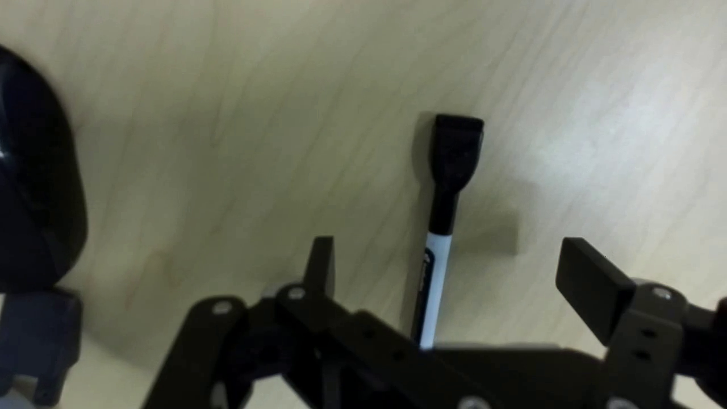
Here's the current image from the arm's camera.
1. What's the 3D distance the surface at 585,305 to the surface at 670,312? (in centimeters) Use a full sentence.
A string stretched from the surface at 585,305 to the surface at 670,312 would measure 3.4 cm.
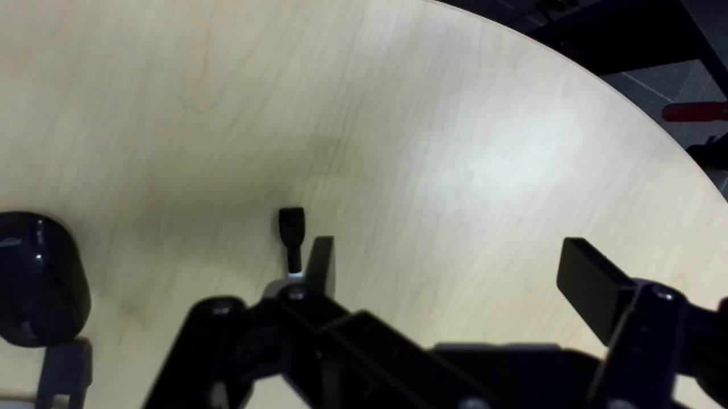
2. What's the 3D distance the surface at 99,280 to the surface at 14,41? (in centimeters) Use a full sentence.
A string stretched from the surface at 99,280 to the surface at 14,41 would measure 16.3 cm.
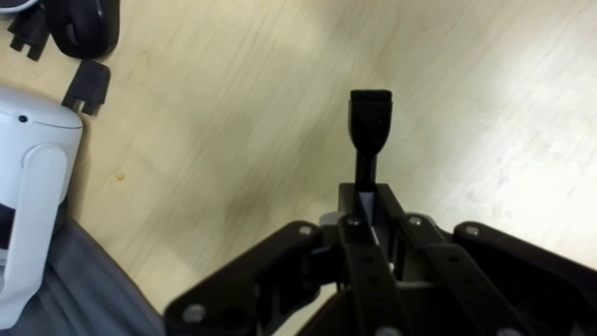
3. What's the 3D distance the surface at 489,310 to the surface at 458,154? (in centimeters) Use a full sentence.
A string stretched from the surface at 489,310 to the surface at 458,154 would measure 23.9 cm.
